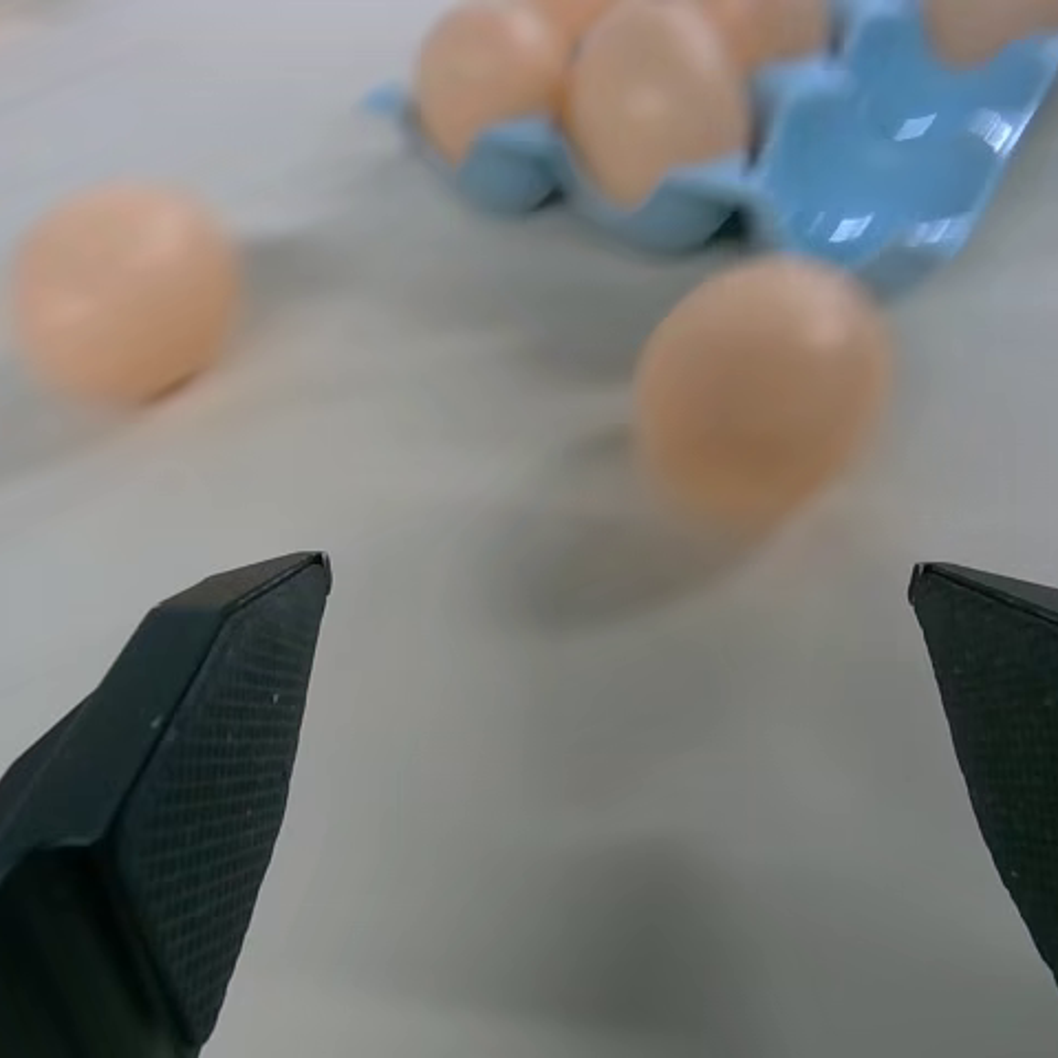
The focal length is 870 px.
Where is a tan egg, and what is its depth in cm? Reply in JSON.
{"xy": [124, 296], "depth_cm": 16.7}
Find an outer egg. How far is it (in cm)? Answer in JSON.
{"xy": [657, 93], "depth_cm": 18.8}
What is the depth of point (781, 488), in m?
0.14
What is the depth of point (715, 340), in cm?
14.0
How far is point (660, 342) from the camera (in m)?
0.15
